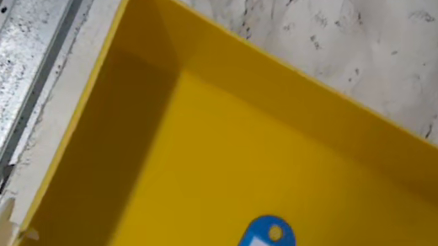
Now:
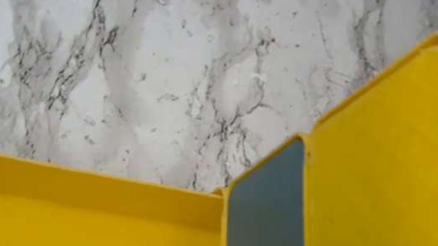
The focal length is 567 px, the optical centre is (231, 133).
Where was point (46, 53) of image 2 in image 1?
out of view
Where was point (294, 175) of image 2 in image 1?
out of view
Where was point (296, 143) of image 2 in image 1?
out of view
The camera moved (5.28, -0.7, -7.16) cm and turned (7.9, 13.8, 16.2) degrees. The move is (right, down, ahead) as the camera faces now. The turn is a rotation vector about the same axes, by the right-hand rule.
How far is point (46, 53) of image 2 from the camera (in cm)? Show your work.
Same point in image 1: out of view, so can't triangulate
Depth by eye ≈ 33.9 cm
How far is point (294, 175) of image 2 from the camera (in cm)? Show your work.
Same point in image 1: out of view, so can't triangulate
Depth by eye ≈ 21.3 cm
